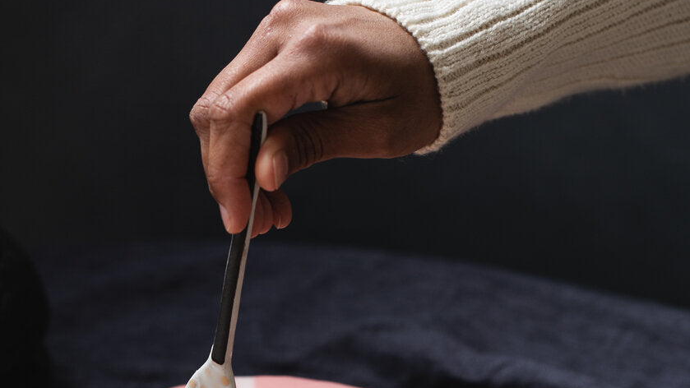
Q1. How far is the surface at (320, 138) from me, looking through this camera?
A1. 938 mm

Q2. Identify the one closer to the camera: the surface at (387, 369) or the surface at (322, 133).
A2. the surface at (322, 133)

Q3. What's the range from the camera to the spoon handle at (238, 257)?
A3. 887 mm

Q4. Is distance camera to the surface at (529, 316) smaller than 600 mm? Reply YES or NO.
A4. NO

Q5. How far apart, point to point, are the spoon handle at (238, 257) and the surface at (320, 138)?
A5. 91 mm

